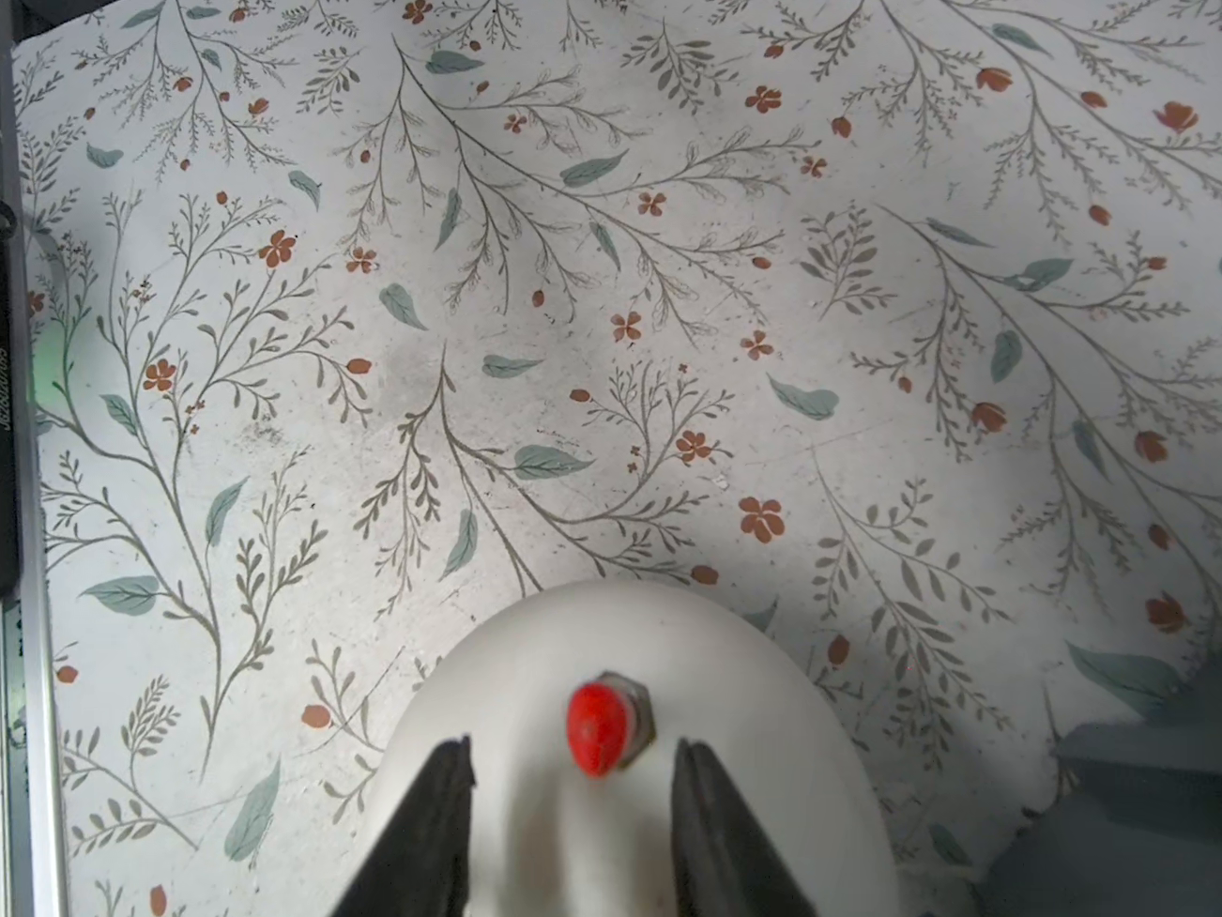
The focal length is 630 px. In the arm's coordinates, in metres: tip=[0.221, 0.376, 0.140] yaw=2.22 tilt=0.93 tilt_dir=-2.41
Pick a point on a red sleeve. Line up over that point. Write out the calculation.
Red sleeve: pixel (595, 730)
Spot straight below the gripper: (587, 778)
Gap right in the picture ≈ 0.001 m
Gap up in the picture ≈ 0.007 m
Picture right, in the arm's axes = (cos(yaw), sin(yaw)) = (cos(2.22), sin(2.22)) = (-0.605, 0.797)
Picture up, in the arm's axes = (-sin(yaw), cos(yaw)) = (-0.797, -0.605)
Move = gap right · picture right + gap up · picture up = 0.001 · (-0.605, 0.797) + 0.007 · (-0.797, -0.605) = (-0.006, -0.003) m
Target = tip + move = (0.221, 0.376) + (-0.006, -0.003) = (0.215, 0.373) m
Length of the move = √((-0.006)² + (-0.003)²) = 0.007 m
Lined up before moving (within 0.02 m)? 0.007 < 0.02, so yes
